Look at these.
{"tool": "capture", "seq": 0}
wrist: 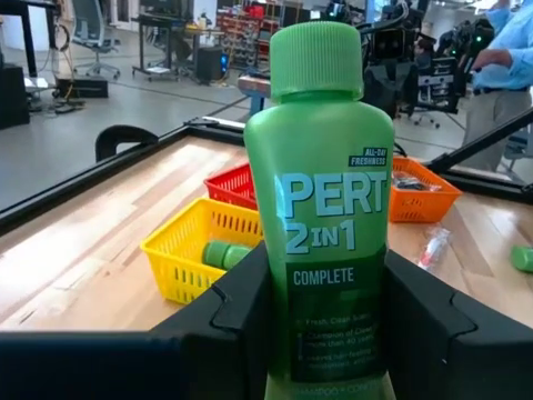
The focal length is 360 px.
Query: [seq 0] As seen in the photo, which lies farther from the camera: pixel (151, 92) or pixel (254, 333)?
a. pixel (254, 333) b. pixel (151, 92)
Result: b
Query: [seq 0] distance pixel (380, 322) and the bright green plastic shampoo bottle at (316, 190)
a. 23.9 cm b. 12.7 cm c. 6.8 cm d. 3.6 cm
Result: d
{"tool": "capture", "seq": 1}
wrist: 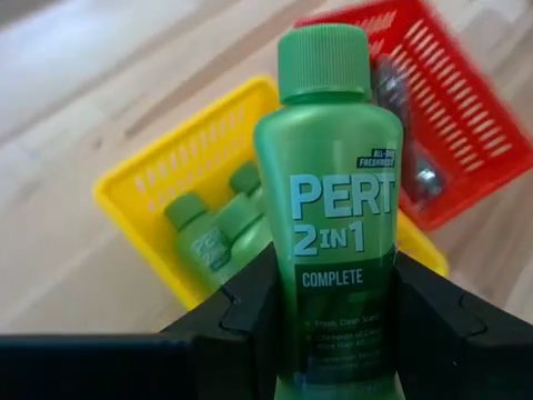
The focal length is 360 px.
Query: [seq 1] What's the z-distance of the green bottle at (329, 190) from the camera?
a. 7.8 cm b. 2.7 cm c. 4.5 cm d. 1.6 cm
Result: a
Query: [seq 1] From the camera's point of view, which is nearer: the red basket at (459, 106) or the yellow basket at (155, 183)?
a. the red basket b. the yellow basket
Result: b
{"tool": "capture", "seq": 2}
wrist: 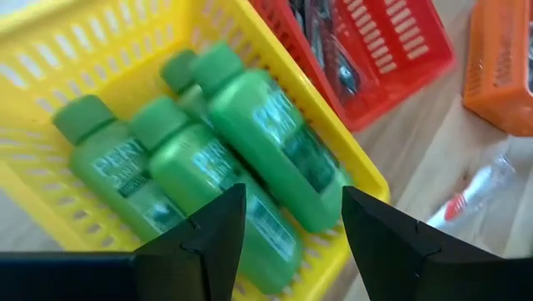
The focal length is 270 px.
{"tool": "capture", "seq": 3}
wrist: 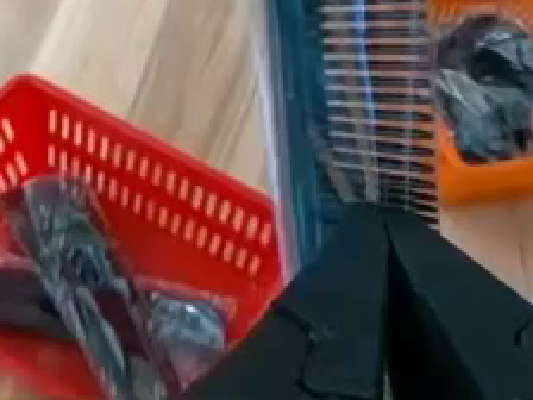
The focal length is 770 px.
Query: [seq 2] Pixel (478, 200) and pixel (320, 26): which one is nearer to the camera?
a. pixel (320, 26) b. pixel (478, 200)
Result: a
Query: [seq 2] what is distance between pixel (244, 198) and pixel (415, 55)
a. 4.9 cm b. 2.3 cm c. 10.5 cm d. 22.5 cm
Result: d
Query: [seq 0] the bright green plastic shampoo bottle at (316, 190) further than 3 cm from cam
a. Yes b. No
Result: a
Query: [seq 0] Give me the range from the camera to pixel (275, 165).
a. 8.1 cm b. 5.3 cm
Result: a
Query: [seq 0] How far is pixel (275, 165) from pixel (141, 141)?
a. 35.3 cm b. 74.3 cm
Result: b
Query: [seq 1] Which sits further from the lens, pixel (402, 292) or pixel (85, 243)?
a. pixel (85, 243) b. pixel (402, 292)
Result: a
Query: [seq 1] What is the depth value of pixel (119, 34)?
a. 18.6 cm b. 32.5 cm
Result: b
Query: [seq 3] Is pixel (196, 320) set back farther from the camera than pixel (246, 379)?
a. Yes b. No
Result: a
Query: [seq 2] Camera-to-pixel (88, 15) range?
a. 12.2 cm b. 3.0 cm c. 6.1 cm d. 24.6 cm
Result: a
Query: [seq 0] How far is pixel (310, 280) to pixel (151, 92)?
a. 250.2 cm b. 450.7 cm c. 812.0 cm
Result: b
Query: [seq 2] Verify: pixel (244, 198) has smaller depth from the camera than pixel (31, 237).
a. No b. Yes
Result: b
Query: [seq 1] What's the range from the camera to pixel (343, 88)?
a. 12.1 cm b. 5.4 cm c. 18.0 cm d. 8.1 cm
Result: d
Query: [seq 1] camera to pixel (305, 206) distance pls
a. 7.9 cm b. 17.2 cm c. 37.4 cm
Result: a
